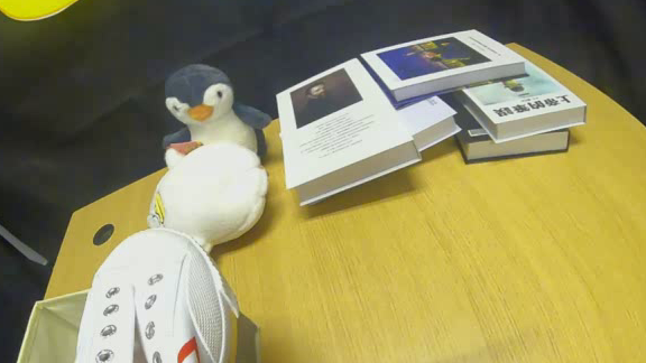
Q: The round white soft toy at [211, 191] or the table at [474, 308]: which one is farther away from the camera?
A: the round white soft toy
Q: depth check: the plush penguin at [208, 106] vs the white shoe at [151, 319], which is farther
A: The plush penguin is more distant.
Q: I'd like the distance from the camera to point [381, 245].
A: Close to 43 centimeters.
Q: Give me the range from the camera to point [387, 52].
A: Its depth is about 63 centimeters.
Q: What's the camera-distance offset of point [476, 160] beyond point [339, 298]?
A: Roughly 11 centimeters farther from the camera.
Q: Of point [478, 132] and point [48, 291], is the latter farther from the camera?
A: yes
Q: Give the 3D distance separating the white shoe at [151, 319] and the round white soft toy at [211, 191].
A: Somewhere around 33 centimeters.
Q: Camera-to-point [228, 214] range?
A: Close to 46 centimeters.
